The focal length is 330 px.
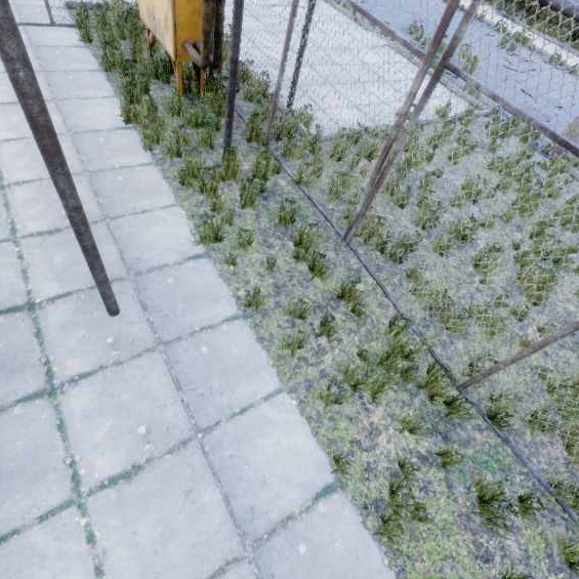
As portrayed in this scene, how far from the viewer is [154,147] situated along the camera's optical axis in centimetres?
530

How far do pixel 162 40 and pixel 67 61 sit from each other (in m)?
2.12

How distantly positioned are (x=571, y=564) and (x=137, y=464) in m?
4.06

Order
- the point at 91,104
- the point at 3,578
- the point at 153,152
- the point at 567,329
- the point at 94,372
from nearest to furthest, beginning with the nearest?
1. the point at 3,578
2. the point at 567,329
3. the point at 94,372
4. the point at 153,152
5. the point at 91,104

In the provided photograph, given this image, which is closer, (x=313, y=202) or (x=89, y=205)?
(x=89, y=205)

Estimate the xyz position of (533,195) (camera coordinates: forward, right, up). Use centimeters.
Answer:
(683, 491, 190)

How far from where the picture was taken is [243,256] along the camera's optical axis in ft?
14.4

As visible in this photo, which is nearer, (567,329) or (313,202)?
(567,329)

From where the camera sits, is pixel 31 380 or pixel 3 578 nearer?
pixel 3 578

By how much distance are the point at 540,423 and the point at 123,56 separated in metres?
8.88

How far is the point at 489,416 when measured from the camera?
3.75 m

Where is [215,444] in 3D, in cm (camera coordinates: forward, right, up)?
(301, -69, -144)

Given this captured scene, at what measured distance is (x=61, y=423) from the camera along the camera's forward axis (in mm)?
2816

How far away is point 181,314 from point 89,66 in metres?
5.92

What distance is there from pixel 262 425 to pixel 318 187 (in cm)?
359

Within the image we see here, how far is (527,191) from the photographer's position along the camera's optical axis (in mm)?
6723

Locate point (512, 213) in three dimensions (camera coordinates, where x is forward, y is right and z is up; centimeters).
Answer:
(622, 411, 139)

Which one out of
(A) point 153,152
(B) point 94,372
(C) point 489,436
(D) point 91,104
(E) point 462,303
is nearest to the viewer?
(B) point 94,372

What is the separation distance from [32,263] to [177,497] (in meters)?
2.99

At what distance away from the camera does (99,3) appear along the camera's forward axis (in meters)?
7.47

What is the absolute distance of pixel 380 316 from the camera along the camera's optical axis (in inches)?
171

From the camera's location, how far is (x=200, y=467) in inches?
113

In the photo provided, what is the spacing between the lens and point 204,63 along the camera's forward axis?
4996 millimetres
